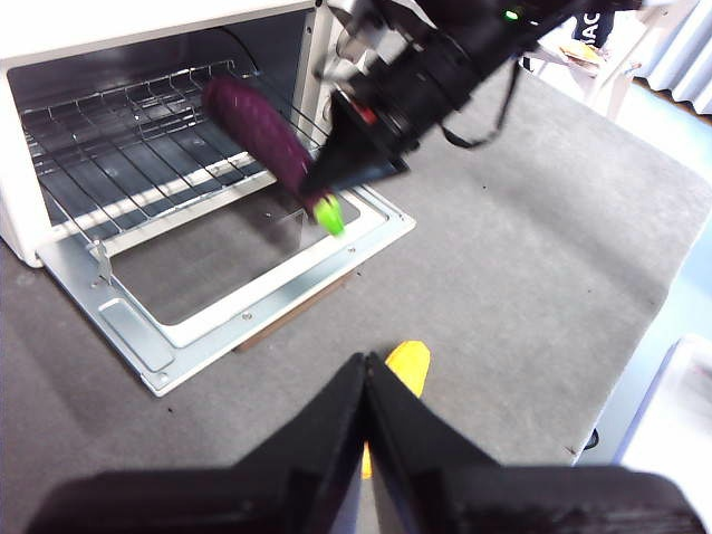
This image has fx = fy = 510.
measured depth of the spot at pixel (375, 72) = 363 mm
depth to the spot at pixel (20, 320) = 404 mm
depth at the eggplant seen at (259, 131) = 435 mm
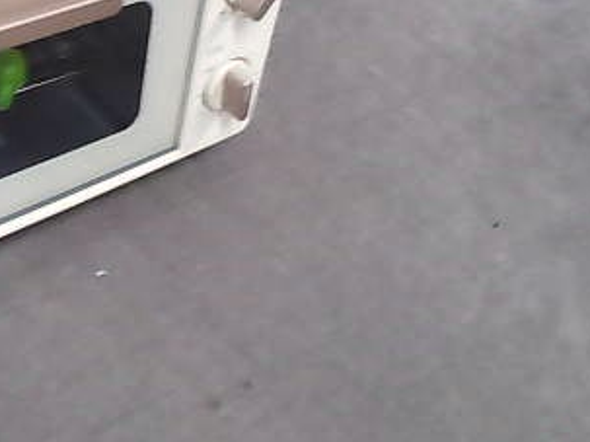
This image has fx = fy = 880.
measured depth of the spot at pixel (242, 180) = 624 mm
depth to the spot at pixel (532, 152) = 724 mm
depth at the spot at pixel (571, 283) = 633 mm
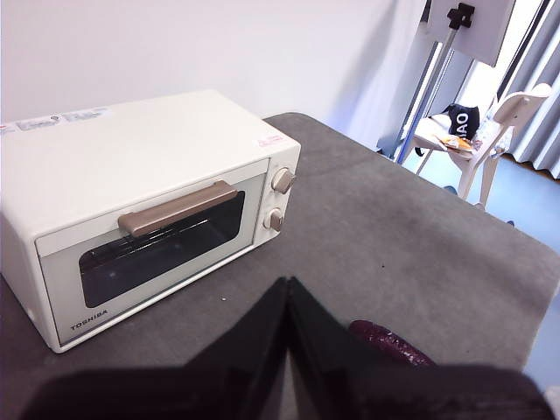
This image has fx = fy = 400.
measured depth of the oven seen at (148, 210) = 415 mm
depth to the spot at pixel (353, 92) = 1402 mm
depth at the eggplant seen at (388, 342) = 530 mm
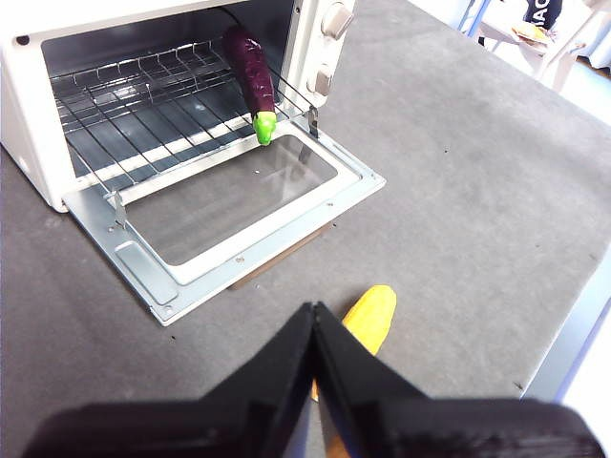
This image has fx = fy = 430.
measured depth of the spot at pixel (405, 392) = 80 mm
depth to the eggplant seen at (250, 80) = 462 mm
depth at the spot at pixel (80, 139) = 474 mm
